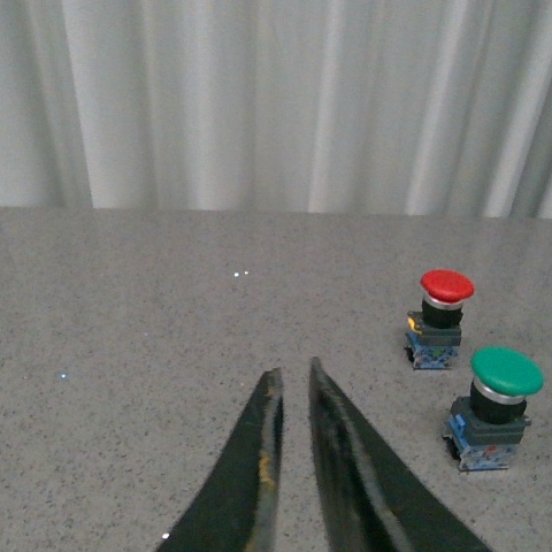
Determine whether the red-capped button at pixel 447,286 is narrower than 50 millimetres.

Yes

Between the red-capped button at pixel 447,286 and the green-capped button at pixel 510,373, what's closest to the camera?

The green-capped button is closer to the camera.

